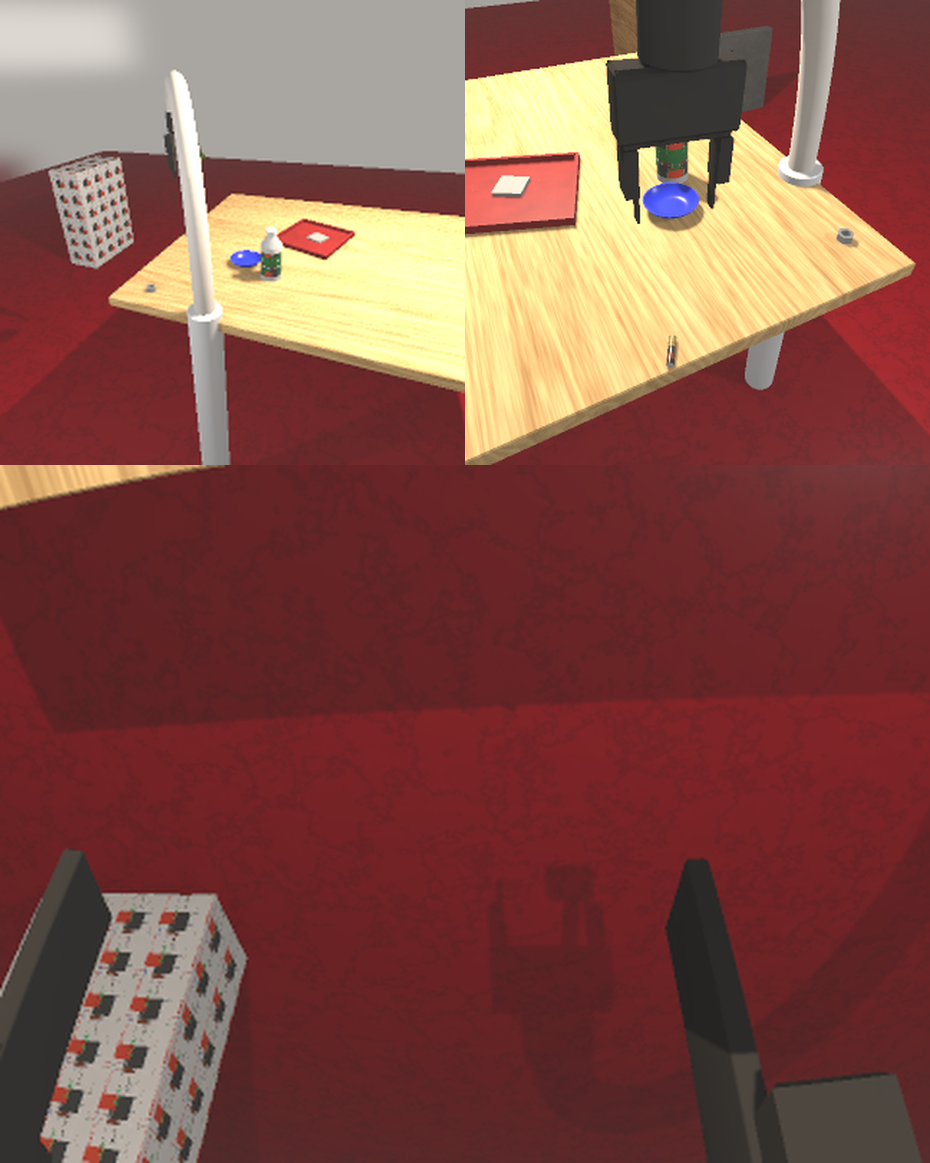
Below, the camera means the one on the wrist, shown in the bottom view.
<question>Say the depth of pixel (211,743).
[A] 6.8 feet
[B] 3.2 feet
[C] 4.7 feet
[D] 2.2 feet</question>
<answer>C</answer>
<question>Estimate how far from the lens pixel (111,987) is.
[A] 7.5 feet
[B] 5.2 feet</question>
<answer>B</answer>
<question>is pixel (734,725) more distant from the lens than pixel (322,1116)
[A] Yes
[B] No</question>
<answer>B</answer>
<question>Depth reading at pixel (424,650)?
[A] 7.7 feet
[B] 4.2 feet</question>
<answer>B</answer>
